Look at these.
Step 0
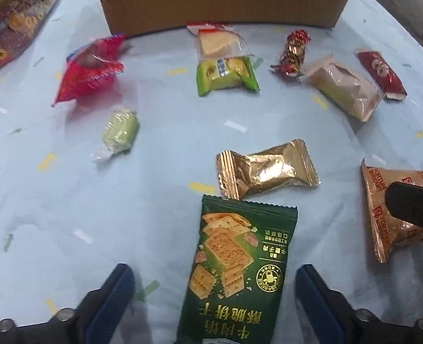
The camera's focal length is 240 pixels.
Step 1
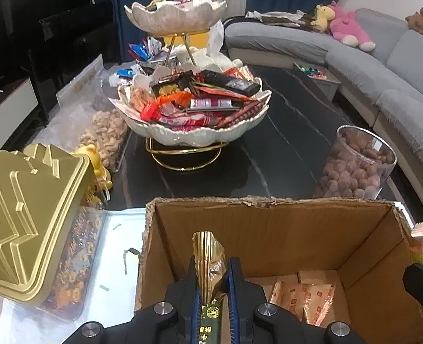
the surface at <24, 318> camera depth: 20.8 cm
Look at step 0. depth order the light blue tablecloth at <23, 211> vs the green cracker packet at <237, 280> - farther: the light blue tablecloth
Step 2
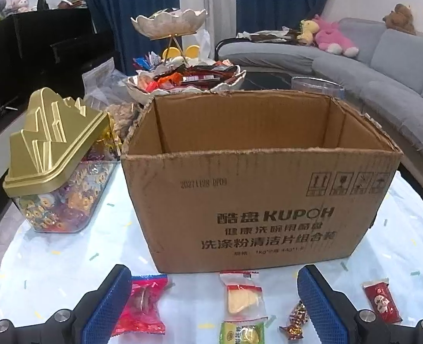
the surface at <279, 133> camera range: 30.4 cm
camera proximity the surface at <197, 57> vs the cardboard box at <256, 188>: the cardboard box at <256, 188>
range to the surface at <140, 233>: 29.6 cm
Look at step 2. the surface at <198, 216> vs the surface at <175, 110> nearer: the surface at <198, 216>
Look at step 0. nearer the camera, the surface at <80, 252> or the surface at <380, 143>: the surface at <80, 252>
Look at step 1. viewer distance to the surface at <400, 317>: 14.3 cm
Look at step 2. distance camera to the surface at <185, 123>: 29.4 cm
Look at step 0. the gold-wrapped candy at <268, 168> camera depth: 13.3 cm
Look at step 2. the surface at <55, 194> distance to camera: 26.0 cm
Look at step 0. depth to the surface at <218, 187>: 13.5 cm
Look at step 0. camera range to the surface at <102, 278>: 11.3 cm
